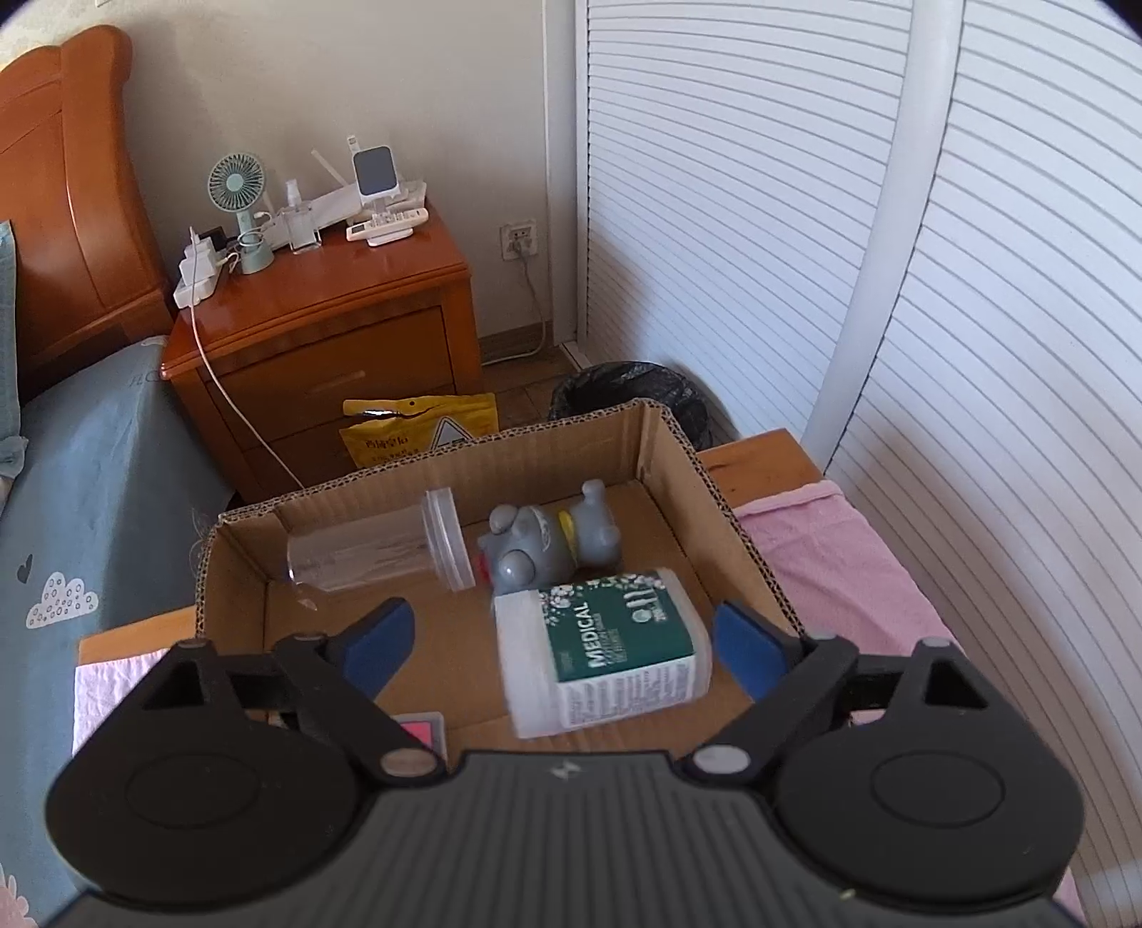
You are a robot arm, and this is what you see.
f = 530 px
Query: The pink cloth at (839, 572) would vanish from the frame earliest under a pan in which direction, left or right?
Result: left
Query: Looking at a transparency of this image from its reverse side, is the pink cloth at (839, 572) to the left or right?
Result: left
